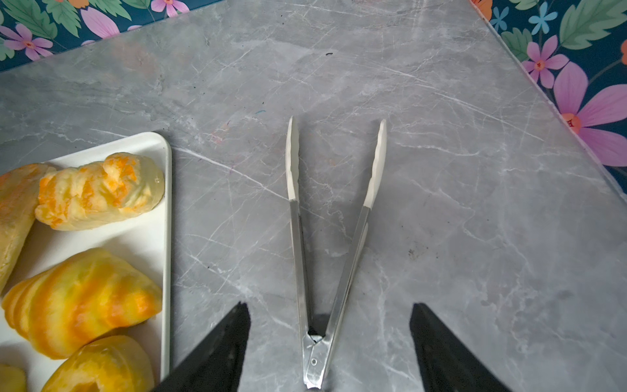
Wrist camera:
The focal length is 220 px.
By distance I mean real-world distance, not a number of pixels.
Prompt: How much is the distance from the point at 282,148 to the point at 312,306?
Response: About 16.2 centimetres apart.

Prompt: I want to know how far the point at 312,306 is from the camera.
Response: I'd estimate 20.1 centimetres.

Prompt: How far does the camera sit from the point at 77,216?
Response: Depth: 21.5 centimetres.

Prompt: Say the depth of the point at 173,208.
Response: Around 24.8 centimetres.

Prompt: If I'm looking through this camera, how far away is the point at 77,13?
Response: Roughly 35.7 centimetres.

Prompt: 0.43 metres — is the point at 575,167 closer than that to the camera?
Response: Yes.

